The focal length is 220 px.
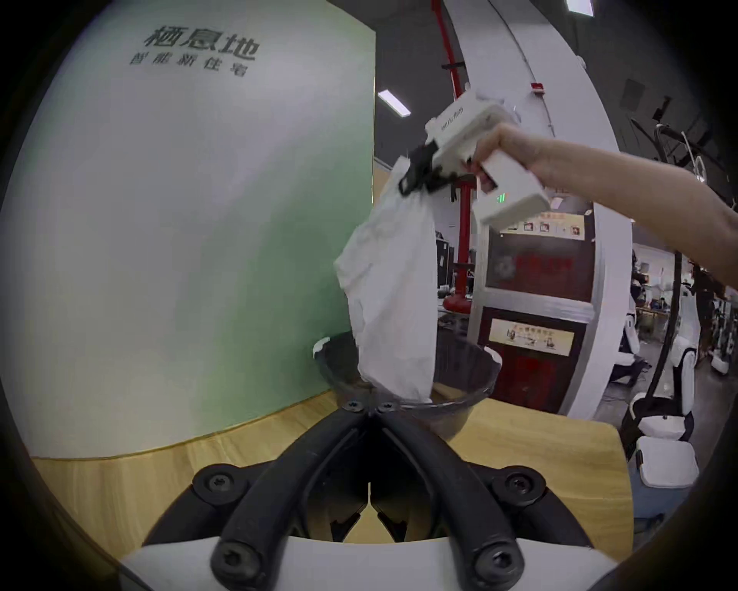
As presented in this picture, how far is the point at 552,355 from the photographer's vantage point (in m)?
0.817

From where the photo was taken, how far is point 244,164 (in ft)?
1.049

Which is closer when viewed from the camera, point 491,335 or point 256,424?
point 256,424

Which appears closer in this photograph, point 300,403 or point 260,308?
point 260,308

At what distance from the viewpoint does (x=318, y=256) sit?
1.565 ft

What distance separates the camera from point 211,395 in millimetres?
311

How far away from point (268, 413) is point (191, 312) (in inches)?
10.70

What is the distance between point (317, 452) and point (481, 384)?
43.9 centimetres

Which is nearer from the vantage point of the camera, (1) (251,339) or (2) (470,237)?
(1) (251,339)

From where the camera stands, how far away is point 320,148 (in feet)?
1.438

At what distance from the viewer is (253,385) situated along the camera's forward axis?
1.243 ft

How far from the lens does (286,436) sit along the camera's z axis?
0.355 metres

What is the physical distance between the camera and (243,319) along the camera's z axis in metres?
0.362

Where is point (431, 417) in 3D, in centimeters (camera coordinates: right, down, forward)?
(8.7, 17.1, 27.0)

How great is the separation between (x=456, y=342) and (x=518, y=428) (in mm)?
270

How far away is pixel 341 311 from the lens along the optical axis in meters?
0.546

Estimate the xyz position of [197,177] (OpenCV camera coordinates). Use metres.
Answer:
(-0.292, -0.202, 0.261)

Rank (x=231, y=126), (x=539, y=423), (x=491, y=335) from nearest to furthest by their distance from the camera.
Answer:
(x=231, y=126), (x=539, y=423), (x=491, y=335)

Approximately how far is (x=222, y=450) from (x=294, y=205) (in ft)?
1.667

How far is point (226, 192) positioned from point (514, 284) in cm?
116.0

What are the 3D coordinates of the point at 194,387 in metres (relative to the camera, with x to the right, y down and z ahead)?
(-0.313, 0.163, 0.287)

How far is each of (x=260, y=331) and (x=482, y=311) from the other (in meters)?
1.039

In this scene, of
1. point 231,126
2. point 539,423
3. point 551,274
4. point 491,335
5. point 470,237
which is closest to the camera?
point 231,126
